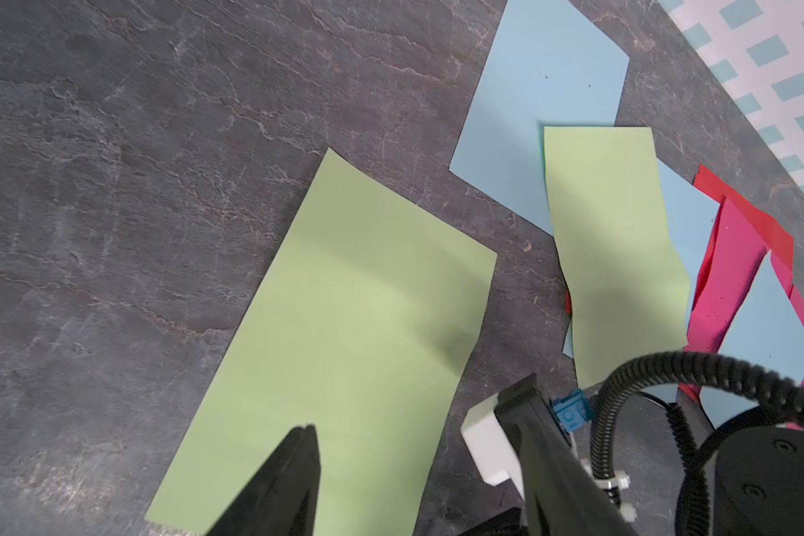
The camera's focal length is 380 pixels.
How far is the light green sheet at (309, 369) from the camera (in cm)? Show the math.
True span ≈ 14.3 cm
Opposite edges: (235, 333), (440, 434)
Span in the image = √((440 − 235)² + (434 − 333)²) = 229 px
Distance = focal length × true span ÷ span in the image = 380 × 14.3 ÷ 229 = 23.7 cm
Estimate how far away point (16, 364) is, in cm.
17.2
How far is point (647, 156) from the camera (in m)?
0.377
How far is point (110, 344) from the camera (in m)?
0.187
